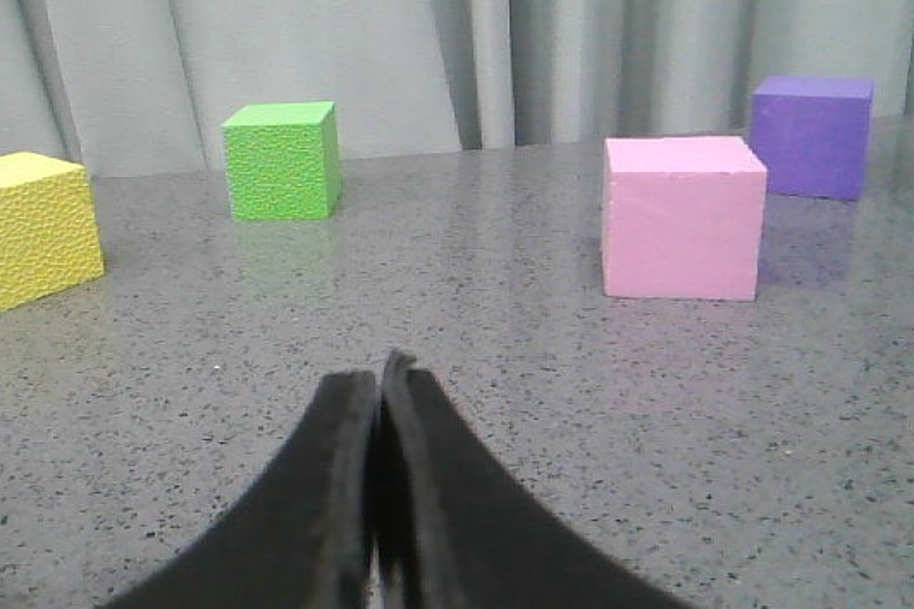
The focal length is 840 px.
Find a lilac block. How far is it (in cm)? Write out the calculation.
Position in the image: (809, 121)
Opposite edges: (804, 195), (814, 77)
Apparent size = √((814 - 804)² + (195 - 77)²) = 118 px
Actual size ≈ 7.1 cm
Distance = focal length · actual size / apparent size = 840 · 7.1 / 118 = 50.5 cm
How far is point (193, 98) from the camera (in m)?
0.634
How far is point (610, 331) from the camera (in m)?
0.353
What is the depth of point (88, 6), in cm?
58.9
